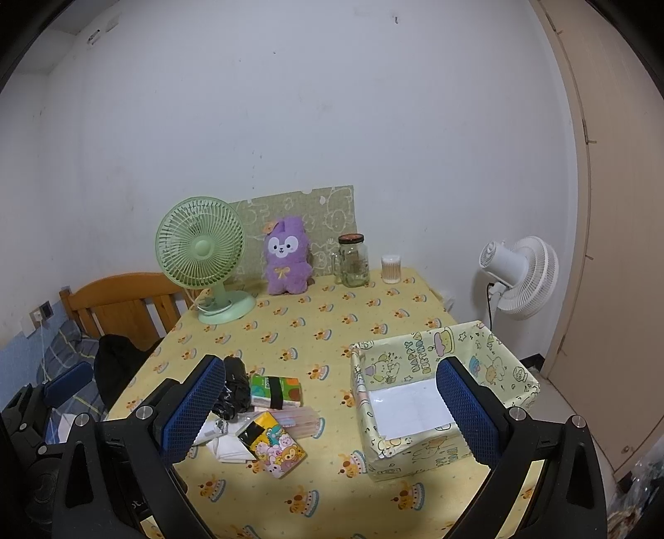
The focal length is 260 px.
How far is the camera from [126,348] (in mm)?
733

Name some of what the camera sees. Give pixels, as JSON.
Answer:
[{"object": "box", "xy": [432, 365]}]

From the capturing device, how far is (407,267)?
2.714ft

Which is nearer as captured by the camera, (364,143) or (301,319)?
(301,319)

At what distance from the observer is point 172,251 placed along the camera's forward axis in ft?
1.59

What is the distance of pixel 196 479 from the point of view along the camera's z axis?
227 mm

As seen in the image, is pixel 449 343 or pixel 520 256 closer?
pixel 449 343

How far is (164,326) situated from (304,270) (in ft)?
2.11

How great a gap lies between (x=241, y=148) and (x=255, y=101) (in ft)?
0.53

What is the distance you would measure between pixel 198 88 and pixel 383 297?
0.88 metres

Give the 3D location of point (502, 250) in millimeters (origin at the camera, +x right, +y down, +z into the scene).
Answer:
(527, -109, 648)

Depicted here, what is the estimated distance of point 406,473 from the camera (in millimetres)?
219

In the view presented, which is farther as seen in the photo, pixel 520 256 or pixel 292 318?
pixel 520 256

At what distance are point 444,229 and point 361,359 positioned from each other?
0.65 meters

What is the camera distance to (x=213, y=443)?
26.5cm

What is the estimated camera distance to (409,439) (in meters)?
0.18

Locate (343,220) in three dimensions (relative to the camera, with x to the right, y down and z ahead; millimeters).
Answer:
(43, -201, 774)

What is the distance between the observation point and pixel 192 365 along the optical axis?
46.1 cm
